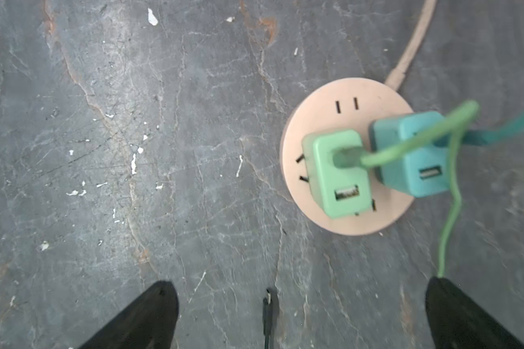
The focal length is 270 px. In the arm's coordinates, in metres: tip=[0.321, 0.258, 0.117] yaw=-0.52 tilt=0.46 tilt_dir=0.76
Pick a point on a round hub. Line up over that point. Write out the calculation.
Round hub: pixel (344, 95)
Going straight down, the gripper lands at: (277, 205)
Offset right in the picture ≈ 0.044 m
Offset up in the picture ≈ 0.075 m
Picture right, in the arm's axes = (cos(yaw), sin(yaw)) = (cos(-0.52), sin(-0.52)) = (0.868, -0.497)
Picture up, in the arm's axes = (-sin(yaw), cos(yaw)) = (0.497, 0.868)
Move = offset right × picture right + offset up × picture up = 0.044 × (0.868, -0.497) + 0.075 × (0.497, 0.868) = (0.075, 0.043) m
Goal = tip + move = (0.321, 0.258) + (0.075, 0.043) = (0.396, 0.301) m
Length of the move = √(0.075² + 0.043²) = 0.086 m
Lined up before moving (within 0.02 m)? 0.086 ≥ 0.02, so no
